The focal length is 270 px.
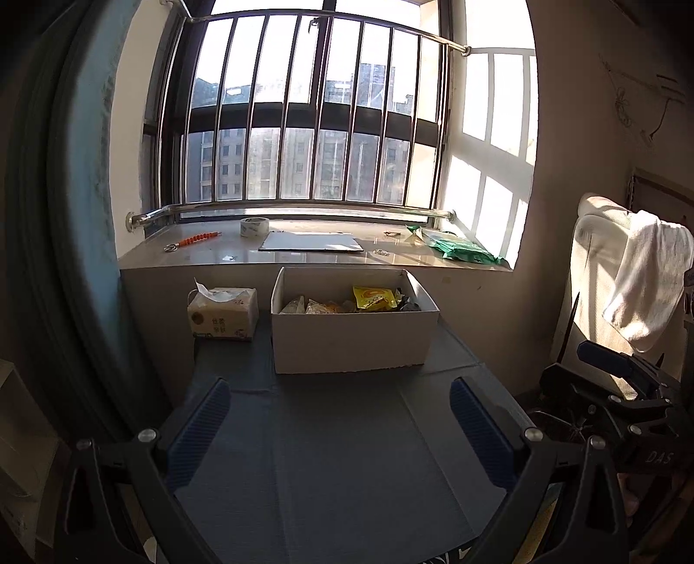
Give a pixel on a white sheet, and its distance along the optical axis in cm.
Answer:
(311,242), 75.4 cm

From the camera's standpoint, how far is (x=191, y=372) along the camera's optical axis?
677 mm

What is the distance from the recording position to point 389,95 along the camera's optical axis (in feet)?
2.65

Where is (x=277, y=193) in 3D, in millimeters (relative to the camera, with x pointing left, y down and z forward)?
(242, -403, 930)

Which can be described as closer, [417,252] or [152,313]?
[152,313]

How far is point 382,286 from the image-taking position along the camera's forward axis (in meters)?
0.63

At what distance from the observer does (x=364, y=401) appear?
40.5 cm

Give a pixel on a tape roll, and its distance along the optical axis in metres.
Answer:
[254,227], 0.794 metres

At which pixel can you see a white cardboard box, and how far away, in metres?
(351, 343), 0.434 metres

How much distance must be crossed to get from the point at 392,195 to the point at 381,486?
3.327 ft

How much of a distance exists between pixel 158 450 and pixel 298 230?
0.89m

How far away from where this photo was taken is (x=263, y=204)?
0.92m

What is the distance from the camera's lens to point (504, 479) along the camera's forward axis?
0.196 ft

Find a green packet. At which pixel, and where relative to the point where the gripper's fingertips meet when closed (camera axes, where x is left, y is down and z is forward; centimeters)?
[456,246], offset (-35.9, -20.5, 64.4)

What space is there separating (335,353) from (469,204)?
875mm

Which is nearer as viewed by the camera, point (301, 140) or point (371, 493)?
point (371, 493)

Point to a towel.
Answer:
(642,278)

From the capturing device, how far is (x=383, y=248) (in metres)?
0.78

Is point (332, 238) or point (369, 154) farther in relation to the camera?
point (369, 154)

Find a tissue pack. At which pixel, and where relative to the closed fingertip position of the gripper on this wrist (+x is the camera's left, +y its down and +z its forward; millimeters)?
(224,313), offset (227, -10, 348)

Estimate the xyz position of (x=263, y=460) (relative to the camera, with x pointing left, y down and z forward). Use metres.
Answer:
(0.102, 0.205, 0.289)

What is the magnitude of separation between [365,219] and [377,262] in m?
0.59

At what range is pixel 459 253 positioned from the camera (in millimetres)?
762
